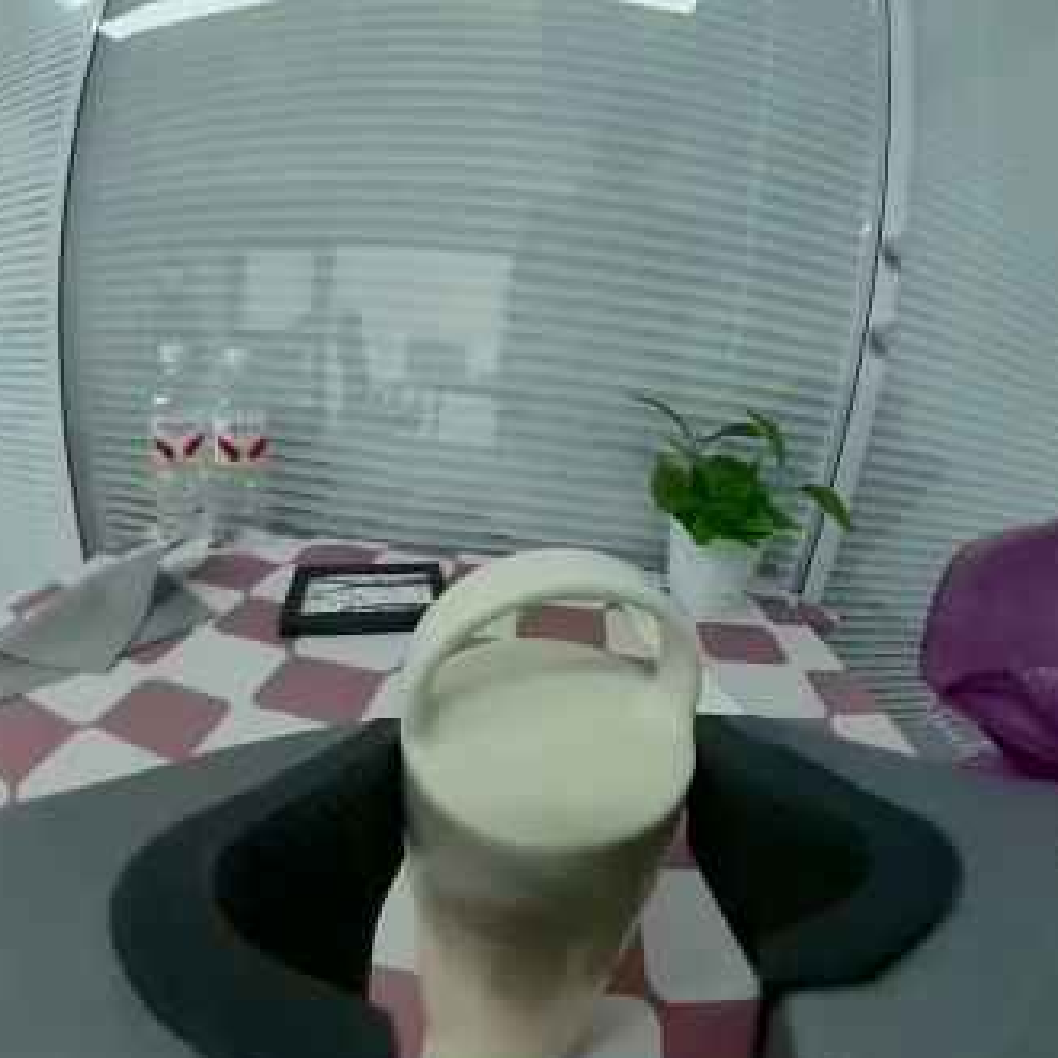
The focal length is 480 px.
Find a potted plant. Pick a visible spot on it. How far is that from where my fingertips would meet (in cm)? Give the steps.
Where the fingertips would meet: at (578, 705), depth ~ 11.0 cm
Potted plant: at (716, 495), depth ~ 47.3 cm
Forward = object depth - fingertip depth = 47.3 - 11.0 = 36.3 cm
Right of the fingertips ~ 16.4 cm
Down from the fingertips ~ -4.1 cm
Total distance = sqrt(forward**2 + right**2 + down**2) = sqrt(36.3**2 + 16.4**2 + (-4.1)**2) = 40.0 cm
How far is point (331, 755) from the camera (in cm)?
6.6
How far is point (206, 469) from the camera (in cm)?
47.5
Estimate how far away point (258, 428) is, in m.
0.497
